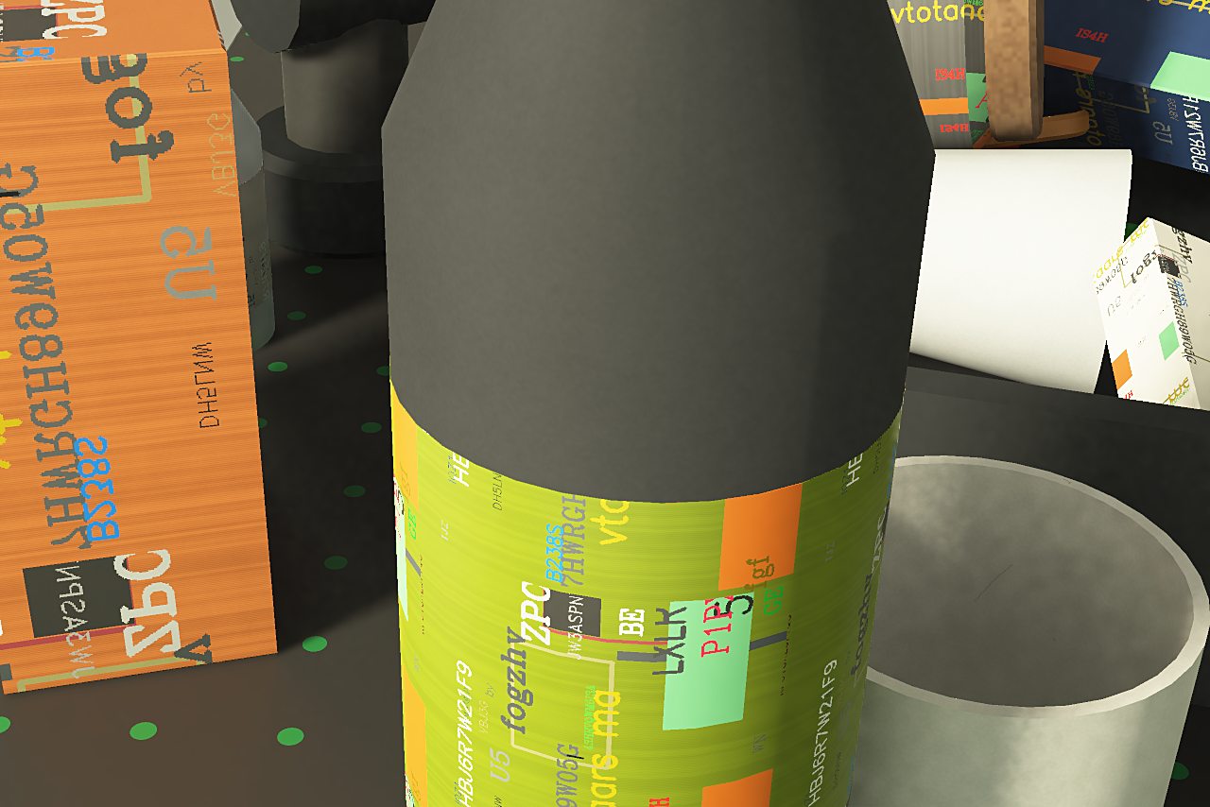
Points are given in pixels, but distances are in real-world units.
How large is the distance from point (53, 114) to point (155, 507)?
3.82 inches

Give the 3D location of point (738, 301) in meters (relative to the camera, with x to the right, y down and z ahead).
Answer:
(0.016, -0.012, 0.216)

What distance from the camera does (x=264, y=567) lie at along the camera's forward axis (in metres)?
0.421

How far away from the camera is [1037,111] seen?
0.531 meters

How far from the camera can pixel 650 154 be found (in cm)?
21.0

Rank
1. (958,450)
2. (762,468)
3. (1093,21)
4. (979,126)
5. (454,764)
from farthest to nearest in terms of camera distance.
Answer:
(1093,21), (979,126), (958,450), (454,764), (762,468)

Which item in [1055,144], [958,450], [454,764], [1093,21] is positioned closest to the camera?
[454,764]

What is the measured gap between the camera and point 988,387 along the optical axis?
0.408 meters

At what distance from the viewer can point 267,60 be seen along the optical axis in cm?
79.1

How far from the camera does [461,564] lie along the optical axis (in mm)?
247

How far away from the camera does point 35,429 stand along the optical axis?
386mm

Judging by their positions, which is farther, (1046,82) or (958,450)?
(1046,82)

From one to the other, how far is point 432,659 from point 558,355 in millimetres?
64

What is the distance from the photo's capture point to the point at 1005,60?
0.517 m

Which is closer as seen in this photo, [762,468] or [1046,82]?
[762,468]

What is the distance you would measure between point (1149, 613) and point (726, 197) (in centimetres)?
19.0

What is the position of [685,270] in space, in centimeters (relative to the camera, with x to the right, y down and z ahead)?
(1.0, -1.6, 21.3)

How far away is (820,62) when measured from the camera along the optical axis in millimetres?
214

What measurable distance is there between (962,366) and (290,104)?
24.9cm

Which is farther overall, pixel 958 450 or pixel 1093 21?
pixel 1093 21

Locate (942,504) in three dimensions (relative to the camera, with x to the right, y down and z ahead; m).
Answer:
(0.073, 0.022, 0.382)

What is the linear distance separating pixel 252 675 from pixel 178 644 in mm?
19

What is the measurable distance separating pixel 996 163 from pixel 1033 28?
40 millimetres
